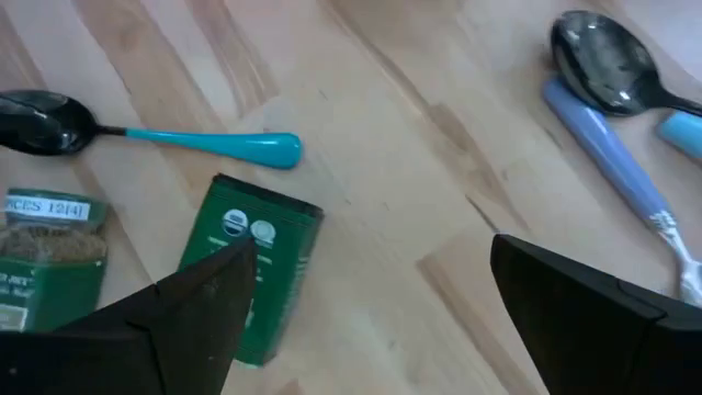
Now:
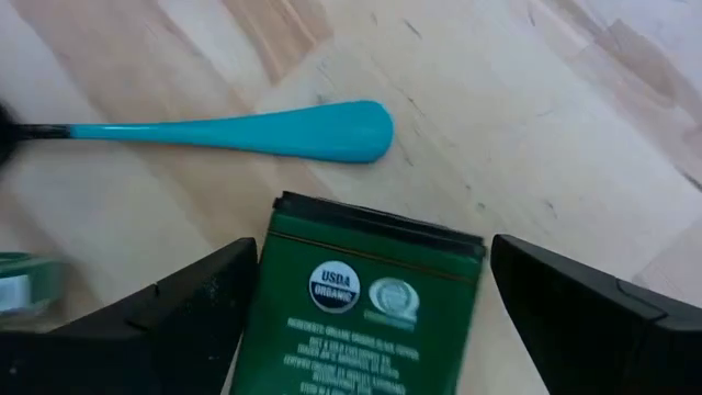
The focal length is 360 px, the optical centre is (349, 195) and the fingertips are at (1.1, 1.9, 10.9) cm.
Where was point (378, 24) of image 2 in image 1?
[305, 91]
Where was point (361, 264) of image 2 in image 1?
[249, 212]
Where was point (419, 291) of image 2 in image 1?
[276, 228]
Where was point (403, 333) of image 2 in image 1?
[265, 249]
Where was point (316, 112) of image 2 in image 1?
[260, 137]
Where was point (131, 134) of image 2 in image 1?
[157, 137]
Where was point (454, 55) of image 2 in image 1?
[345, 113]
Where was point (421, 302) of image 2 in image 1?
[276, 234]
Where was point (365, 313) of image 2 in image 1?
[248, 237]
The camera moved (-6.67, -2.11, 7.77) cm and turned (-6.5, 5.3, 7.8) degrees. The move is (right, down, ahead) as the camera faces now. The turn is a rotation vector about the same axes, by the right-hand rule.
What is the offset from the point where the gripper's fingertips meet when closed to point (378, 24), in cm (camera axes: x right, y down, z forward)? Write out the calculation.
In image 1: (305, 91)
Lens distortion: small
Without the rotation = (305, 91) rotated by (6.5, -5.3, -7.8) degrees = (251, 53)
Disparity in x = 251 − 378 = -127 px
Pixels from centre = 251 − 349 = -98 px
Depth = (focal length × move right − pixels from centre × move ahead) ÷ disparity = (360 × (-6.67) − (-98) × 7.77) ÷ (-127) = (-2401.2 − (-761.46)) ÷ (-127) = -1639.74 ÷ (-127) = 12.9 cm
Right of the camera = (x − centre x) × depth ÷ focal length = (378 − 349) × 12.9 ÷ 360 = 1.0 cm
Down from the camera = (y − centre y) × depth ÷ focal length = (24 − 195) × 12.9 ÷ 360 = -6.1 cm
Offset = (right, down, depth) − fingertips = (1.0, -6.1, 12.9) − (1.1, 1.9, 10.9) = (-0.1, -8.0, 2.0) cm
Would closing now pinch that exact spot? no
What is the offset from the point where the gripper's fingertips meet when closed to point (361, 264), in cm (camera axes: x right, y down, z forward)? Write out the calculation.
In image 1: (249, 212)
Lens distortion: small
Without the rotation = (249, 212) rotated by (6.5, -5.3, -7.8) degrees = (213, 187)
Disparity in x = 213 − 361 = -148 px
Pixels from centre = 213 − 349 = -136 px
Depth = (focal length × move right − pixels from centre × move ahead) ÷ disparity = (360 × (-6.67) − (-136) × 7.77) ÷ (-148) = (-2401.2 − (-1056.72)) ÷ (-148) = -1344.48 ÷ (-148) = 9.1 cm
Right of the camera = (x − centre x) × depth ÷ focal length = (361 − 349) × 9.1 ÷ 360 = 0.3 cm
Down from the camera = (y − centre y) × depth ÷ focal length = (264 − 195) × 9.1 ÷ 360 = 1.7 cm
Offset = (right, down, depth) − fingertips = (0.3, 1.7, 9.1) − (1.1, 1.9, 10.9) = (-0.8, -0.2, -1.8) cm
Would closing now pinch that exact spot? yes
